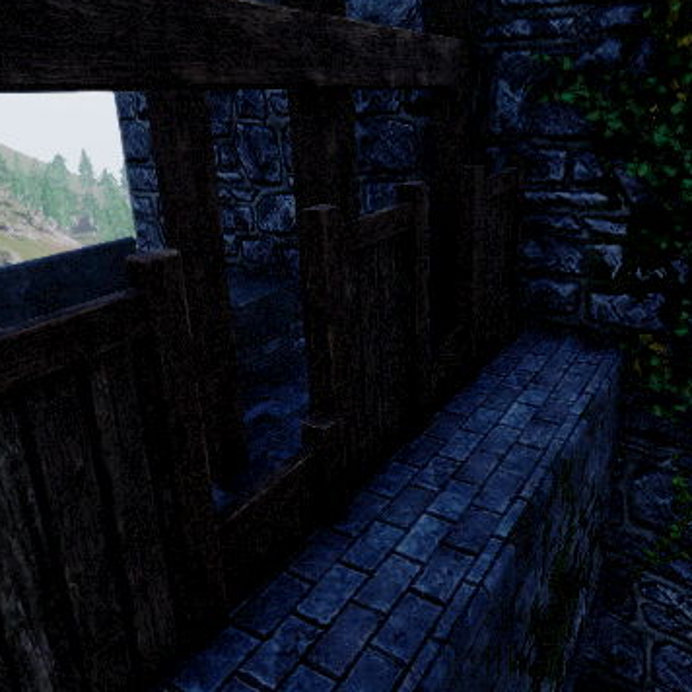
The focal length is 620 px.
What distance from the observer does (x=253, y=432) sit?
6.57 metres

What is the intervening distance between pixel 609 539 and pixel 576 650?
3.89 ft

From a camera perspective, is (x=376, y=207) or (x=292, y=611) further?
(x=376, y=207)

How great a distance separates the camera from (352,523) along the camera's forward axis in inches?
138

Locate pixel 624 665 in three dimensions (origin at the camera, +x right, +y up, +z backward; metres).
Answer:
(2.95, -3.33, -6.73)

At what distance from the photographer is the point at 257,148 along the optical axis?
765 centimetres

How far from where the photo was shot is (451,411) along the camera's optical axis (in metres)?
4.61

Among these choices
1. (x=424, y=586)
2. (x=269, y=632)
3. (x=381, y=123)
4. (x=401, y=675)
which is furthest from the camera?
(x=381, y=123)

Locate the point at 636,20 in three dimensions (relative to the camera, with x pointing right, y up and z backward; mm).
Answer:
(2281, 2559, -4639)

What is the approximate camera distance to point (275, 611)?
2.95 m

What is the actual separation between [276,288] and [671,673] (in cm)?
587

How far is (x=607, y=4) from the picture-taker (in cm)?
473

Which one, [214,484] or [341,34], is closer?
[341,34]

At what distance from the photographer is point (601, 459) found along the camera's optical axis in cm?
525

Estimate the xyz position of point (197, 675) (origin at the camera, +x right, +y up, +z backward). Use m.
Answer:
(-0.60, -1.33, -2.66)

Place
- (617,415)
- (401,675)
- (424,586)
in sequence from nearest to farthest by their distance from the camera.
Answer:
(401,675) < (424,586) < (617,415)

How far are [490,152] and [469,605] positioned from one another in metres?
4.22

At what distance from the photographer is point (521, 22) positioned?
518 centimetres

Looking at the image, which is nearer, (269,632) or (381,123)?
(269,632)

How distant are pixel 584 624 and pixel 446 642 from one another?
3.75 m

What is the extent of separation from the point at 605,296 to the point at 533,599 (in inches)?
112

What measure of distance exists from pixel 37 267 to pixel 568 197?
466 cm

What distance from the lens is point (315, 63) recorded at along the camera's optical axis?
3249 millimetres
